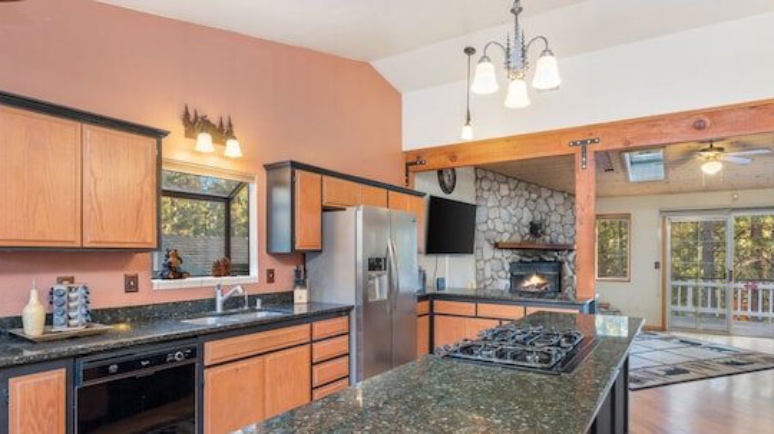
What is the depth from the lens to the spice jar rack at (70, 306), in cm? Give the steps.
Edges: (69, 283), (69, 328)
Physical size across the line of sight ≈ 24.1 cm
Apparent size = 328 - 283 = 45 px
Focal length ≈ 440 px
Depth = focal length * physical size / apparent size = 440 * 24.1 / 45 = 235.6 cm
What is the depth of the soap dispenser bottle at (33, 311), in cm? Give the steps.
Edges: (35, 280), (31, 337)
Physical size across the line of sight ≈ 28.5 cm
Apparent size = sqrt((35 - 31)^2 + (337 - 280)^2) = 57 px
Depth = focal length * physical size / apparent size = 440 * 28.5 / 57 = 220.0 cm
